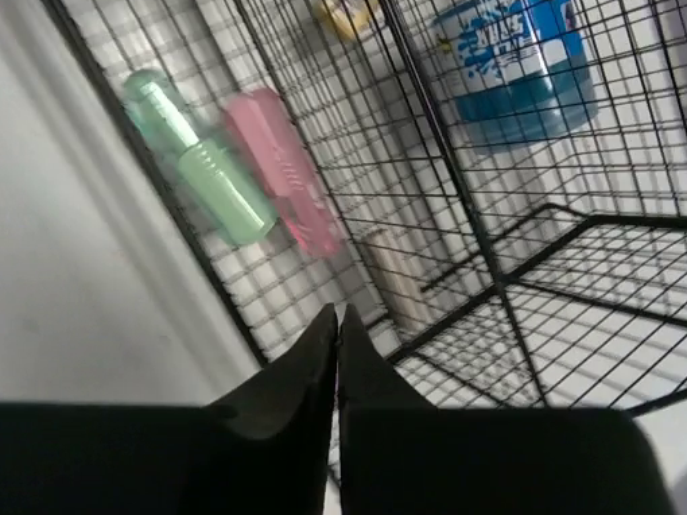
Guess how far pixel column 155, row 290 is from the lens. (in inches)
10.8 in.
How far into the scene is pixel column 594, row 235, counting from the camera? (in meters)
0.323 m.
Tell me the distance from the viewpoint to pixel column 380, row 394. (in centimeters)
8.5 cm.
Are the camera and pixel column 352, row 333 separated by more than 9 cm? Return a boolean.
True
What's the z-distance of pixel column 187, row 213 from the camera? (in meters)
0.274 m.
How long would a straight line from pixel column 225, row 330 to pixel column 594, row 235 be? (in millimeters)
230 mm.
